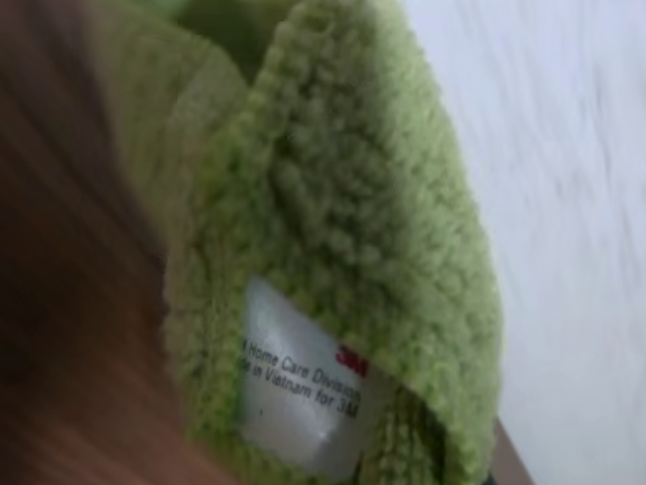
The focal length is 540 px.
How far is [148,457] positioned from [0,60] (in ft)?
0.455

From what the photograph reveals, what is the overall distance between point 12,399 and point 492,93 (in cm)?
27.3

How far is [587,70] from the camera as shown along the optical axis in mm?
282

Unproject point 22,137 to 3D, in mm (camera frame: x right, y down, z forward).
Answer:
(-91, -32, 176)

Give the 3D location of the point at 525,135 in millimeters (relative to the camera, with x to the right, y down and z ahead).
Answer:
(126, -67, 321)

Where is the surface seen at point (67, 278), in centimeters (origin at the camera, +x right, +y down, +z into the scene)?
(-8.1, 1.1, 18.5)

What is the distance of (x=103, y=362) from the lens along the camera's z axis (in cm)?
19.2

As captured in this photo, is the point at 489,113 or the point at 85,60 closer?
the point at 85,60

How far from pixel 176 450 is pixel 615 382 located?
39.8cm

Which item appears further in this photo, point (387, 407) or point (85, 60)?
point (85, 60)

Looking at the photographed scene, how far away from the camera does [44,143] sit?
0.181 m

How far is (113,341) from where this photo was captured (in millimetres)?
196

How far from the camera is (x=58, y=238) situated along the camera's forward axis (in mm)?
183

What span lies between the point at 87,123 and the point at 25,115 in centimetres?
2.0

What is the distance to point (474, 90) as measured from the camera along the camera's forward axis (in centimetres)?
31.3

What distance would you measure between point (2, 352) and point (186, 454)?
3.14 inches

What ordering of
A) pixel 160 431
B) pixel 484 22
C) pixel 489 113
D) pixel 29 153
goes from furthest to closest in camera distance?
1. pixel 489 113
2. pixel 484 22
3. pixel 160 431
4. pixel 29 153

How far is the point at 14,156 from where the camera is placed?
17.4 cm

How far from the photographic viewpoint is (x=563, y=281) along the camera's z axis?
0.392 meters

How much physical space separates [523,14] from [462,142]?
89mm

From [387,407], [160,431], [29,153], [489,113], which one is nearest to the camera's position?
[387,407]

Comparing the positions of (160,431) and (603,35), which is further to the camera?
(603,35)

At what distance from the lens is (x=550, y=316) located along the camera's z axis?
42.2 cm
